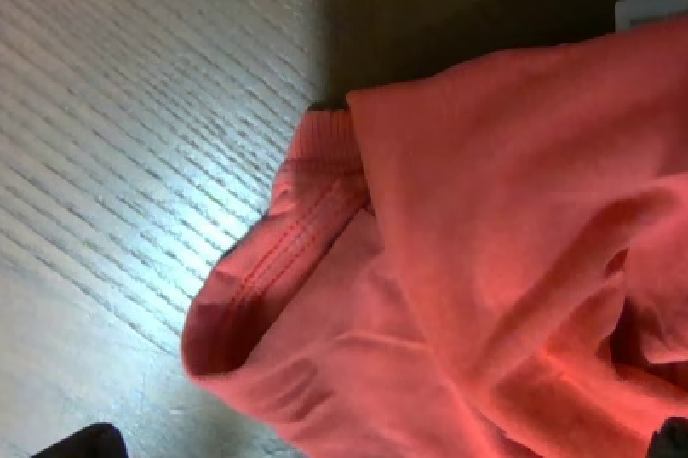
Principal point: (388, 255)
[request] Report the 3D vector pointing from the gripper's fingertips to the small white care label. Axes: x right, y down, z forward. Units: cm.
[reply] [7.3, -9.9, 5.0]
